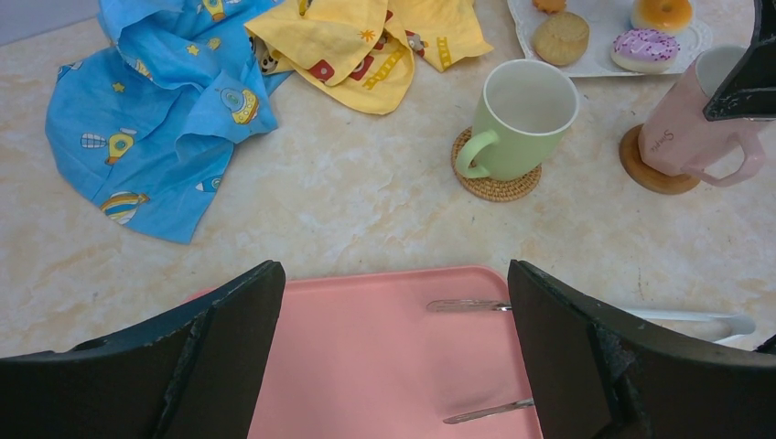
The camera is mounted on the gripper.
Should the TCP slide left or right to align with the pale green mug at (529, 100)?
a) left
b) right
b

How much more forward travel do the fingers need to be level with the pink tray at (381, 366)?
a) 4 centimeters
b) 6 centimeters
a

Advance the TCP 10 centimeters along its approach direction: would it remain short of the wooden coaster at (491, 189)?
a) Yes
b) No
a

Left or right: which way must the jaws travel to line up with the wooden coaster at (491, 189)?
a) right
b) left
a

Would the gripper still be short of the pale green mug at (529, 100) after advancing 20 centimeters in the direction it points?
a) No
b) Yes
b

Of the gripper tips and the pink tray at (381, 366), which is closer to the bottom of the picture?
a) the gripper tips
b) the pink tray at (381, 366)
b

